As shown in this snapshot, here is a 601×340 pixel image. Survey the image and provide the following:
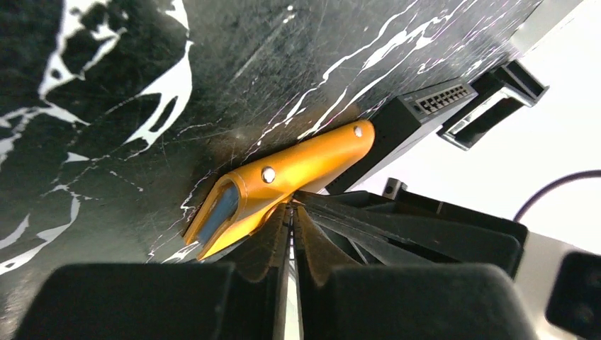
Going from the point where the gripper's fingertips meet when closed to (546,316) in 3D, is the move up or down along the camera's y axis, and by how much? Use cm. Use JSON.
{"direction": "down", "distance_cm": 6.0}

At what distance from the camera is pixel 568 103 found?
694 millimetres

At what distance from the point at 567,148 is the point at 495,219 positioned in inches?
28.62

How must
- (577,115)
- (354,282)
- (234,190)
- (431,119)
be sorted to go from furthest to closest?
1. (577,115)
2. (431,119)
3. (234,190)
4. (354,282)

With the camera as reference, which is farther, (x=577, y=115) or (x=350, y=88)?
(x=577, y=115)

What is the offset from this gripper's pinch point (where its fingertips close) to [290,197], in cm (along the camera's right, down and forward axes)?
(0.0, -0.4, 1.9)

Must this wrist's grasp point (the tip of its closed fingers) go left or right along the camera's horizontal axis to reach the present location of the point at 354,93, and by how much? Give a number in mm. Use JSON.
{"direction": "right", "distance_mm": 30}

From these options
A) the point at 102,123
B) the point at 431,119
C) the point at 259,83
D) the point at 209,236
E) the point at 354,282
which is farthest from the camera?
the point at 431,119

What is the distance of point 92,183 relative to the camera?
72 millimetres

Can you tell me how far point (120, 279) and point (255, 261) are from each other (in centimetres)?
4.9

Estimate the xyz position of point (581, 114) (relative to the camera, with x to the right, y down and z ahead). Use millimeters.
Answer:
(649, -133, 686)

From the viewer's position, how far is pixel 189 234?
15.6cm

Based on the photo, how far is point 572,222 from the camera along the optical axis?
2.281 feet

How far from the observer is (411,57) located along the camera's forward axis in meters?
0.148

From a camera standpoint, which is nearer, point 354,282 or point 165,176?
point 354,282

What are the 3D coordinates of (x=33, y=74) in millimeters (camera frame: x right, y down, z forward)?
(-37, -14, 42)

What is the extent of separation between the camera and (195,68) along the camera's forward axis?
0.202 feet

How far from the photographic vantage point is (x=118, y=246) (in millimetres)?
115

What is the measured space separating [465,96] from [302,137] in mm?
209

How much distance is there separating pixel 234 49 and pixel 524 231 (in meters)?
0.187

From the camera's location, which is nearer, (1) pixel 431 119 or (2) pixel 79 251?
(2) pixel 79 251

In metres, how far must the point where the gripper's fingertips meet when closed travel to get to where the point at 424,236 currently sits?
0.080

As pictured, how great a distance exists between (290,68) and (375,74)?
6.3 centimetres

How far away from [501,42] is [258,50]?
0.320m

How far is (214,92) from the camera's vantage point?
0.238ft

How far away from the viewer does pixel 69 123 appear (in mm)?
53

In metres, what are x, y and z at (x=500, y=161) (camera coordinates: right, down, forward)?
(0.506, -0.029, 0.746)
